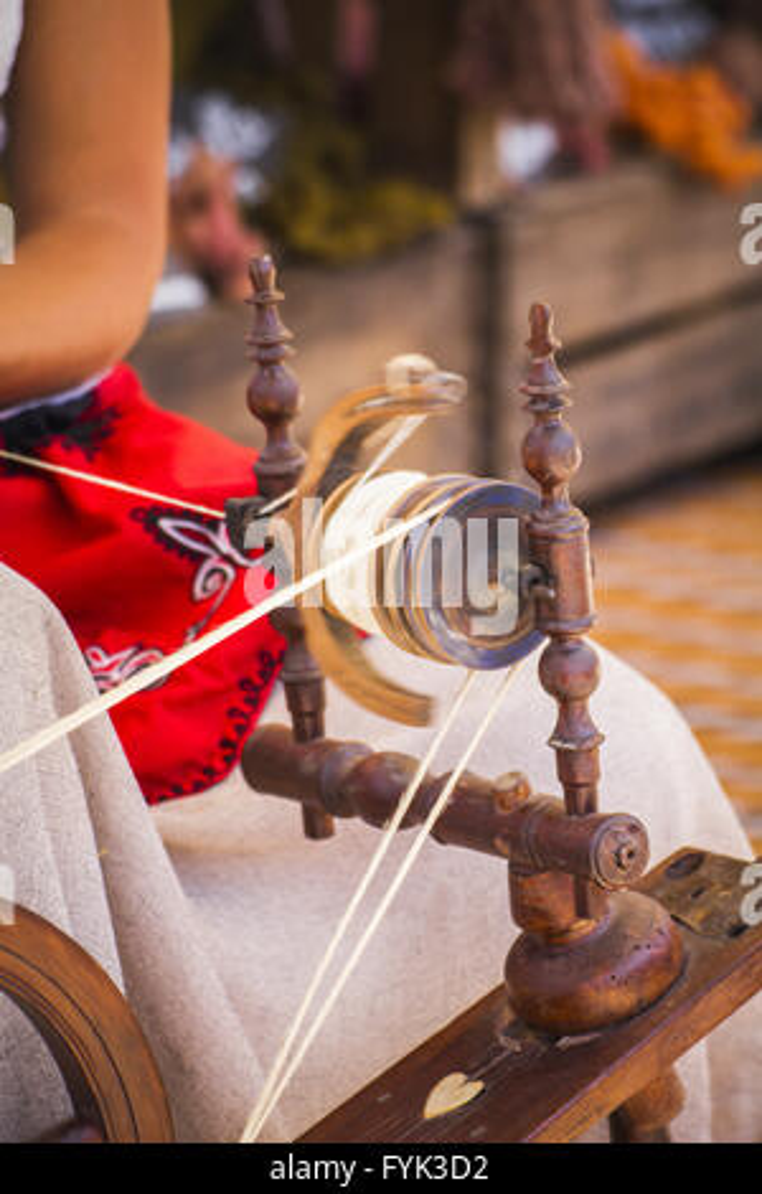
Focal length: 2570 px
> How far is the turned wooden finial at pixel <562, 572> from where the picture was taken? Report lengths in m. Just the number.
1.18
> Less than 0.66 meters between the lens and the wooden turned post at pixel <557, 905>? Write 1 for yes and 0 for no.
0
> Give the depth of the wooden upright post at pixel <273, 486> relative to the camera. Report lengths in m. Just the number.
1.30
